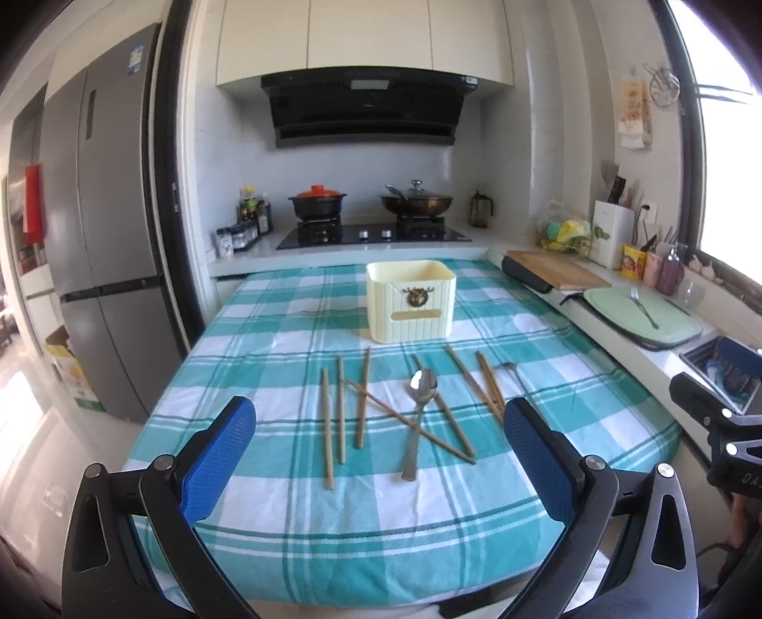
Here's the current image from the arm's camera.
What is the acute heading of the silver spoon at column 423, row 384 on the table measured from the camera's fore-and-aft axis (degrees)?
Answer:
7 degrees.
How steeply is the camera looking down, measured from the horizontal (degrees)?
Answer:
26 degrees.
